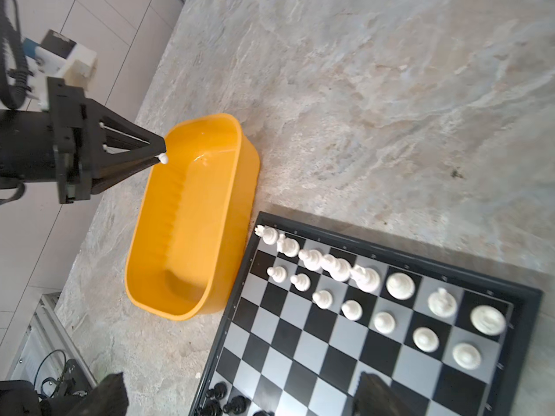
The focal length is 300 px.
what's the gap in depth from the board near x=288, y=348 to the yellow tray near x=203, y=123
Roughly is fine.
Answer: Along the viewing axis, the yellow tray near x=203, y=123 lies beyond the board near x=288, y=348 by 12 centimeters.
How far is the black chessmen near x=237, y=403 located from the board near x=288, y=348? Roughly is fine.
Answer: The distance separating the black chessmen near x=237, y=403 and the board near x=288, y=348 is roughly 8 centimeters.
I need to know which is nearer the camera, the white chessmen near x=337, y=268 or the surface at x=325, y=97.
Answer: Comparing the white chessmen near x=337, y=268 and the surface at x=325, y=97, the smaller distance from the camera belongs to the white chessmen near x=337, y=268.
